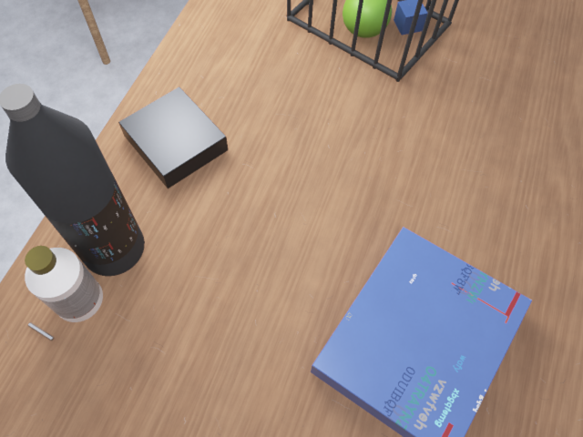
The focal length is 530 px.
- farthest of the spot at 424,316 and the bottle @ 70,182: spot at 424,316
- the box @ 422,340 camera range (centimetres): 64.0
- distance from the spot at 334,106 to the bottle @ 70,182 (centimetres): 46.8
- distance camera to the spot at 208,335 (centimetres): 67.4
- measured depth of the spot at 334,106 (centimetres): 85.5
